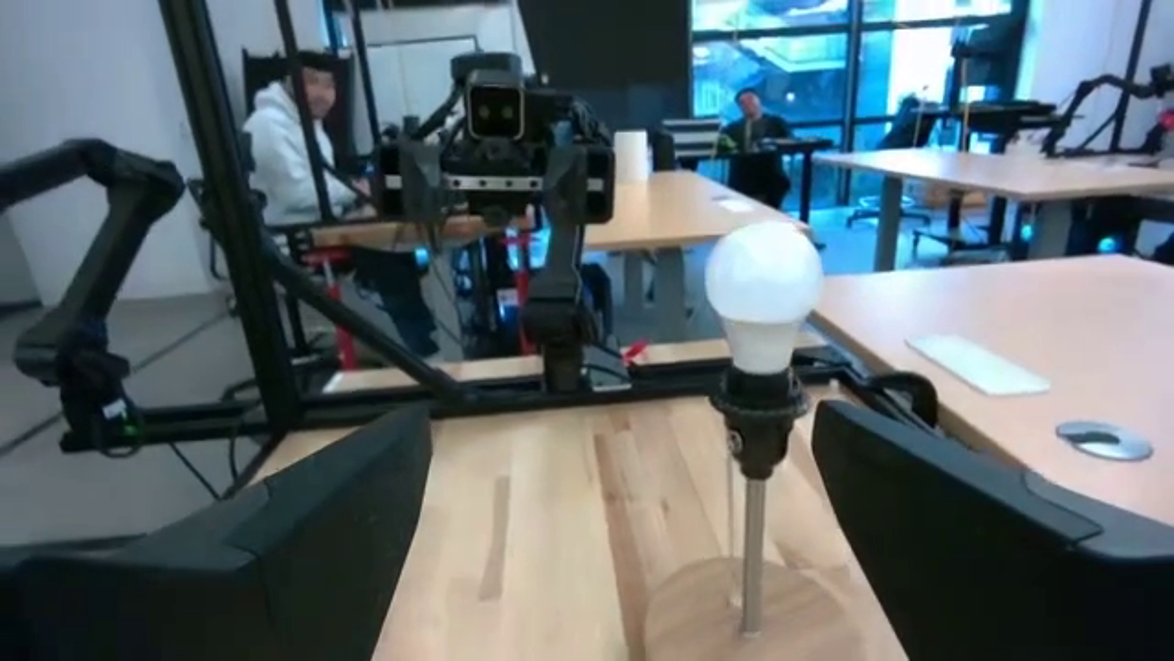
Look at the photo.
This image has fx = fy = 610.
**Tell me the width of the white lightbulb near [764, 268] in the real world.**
53 mm

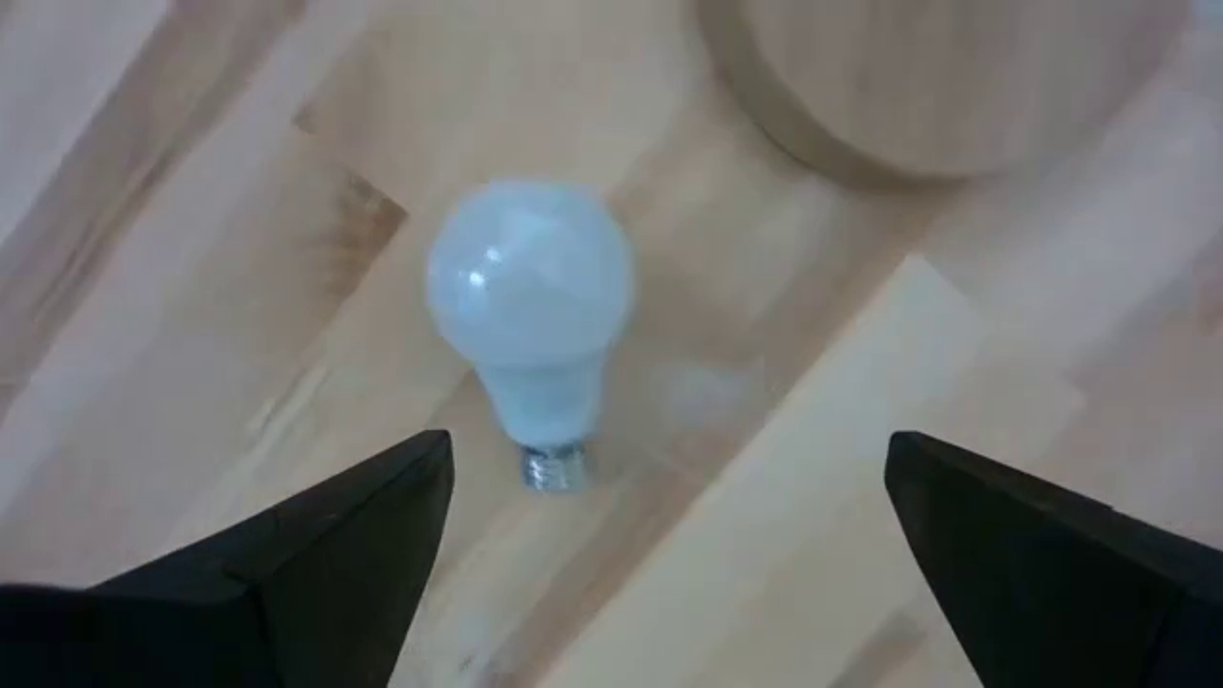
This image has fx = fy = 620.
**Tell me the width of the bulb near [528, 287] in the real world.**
47 mm

